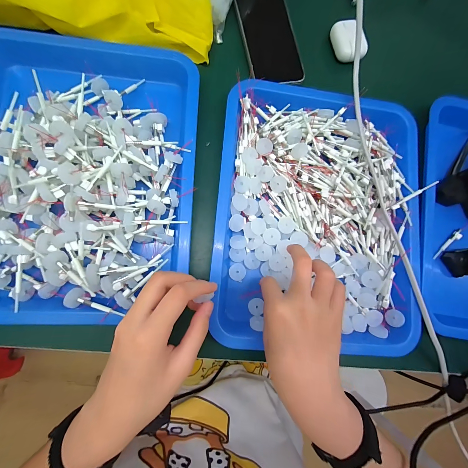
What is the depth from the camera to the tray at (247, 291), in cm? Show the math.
Opposite edges: (259, 79), (259, 351)
Physical span across the line of sight ≈ 34.9 cm
Apparent span = 351 - 79 = 272 px
Focal length ≈ 240 px
Distance = focal length * physical span / apparent span = 240 * 34.9 / 272 = 30.8 cm
